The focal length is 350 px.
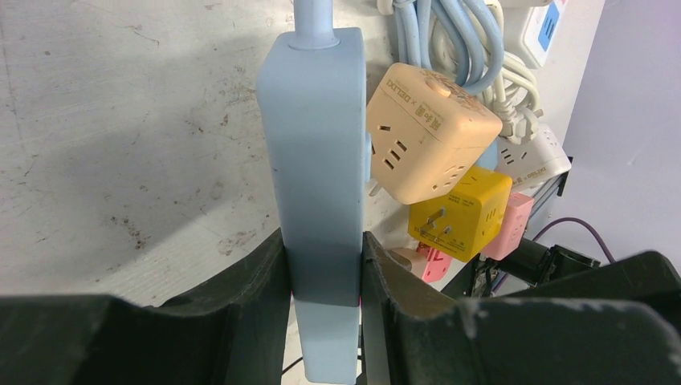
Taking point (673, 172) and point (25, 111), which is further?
point (673, 172)

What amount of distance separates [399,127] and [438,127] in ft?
0.070

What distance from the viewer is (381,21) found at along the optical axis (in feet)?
0.656

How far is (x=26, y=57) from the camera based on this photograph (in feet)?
0.336

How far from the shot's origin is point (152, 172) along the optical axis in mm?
139

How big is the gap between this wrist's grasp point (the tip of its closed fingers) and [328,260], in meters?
0.029

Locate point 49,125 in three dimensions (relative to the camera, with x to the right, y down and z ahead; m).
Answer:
(-0.094, -0.023, 0.111)

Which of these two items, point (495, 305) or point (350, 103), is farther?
point (350, 103)

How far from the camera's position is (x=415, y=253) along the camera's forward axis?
32.2 cm

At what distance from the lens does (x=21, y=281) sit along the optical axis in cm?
12.0

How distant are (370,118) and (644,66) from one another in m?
0.628

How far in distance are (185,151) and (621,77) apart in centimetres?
72.6

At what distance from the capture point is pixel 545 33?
0.999 feet

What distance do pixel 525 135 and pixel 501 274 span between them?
366 mm

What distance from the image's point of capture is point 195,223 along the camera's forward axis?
160 millimetres

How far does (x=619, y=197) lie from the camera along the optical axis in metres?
0.667

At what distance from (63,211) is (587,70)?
0.770 metres

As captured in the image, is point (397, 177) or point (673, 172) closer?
point (397, 177)

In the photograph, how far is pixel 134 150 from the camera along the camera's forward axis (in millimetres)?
132

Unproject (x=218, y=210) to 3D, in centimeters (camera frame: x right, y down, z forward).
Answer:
(-5.8, 0.7, 16.7)

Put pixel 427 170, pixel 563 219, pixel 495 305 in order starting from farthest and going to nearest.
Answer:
pixel 563 219, pixel 427 170, pixel 495 305

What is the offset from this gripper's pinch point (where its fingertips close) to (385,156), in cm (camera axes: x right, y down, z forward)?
(3.1, -3.8, 3.8)

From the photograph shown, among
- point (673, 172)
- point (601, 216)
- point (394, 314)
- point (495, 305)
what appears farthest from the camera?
point (601, 216)

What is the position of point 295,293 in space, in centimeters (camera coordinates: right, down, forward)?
(-1.6, 3.7, 13.4)

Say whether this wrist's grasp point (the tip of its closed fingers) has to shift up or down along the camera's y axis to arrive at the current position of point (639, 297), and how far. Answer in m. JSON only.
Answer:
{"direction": "down", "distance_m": 0.032}

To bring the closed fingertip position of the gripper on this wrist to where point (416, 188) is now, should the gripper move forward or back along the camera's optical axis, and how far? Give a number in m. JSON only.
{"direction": "forward", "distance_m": 0.034}
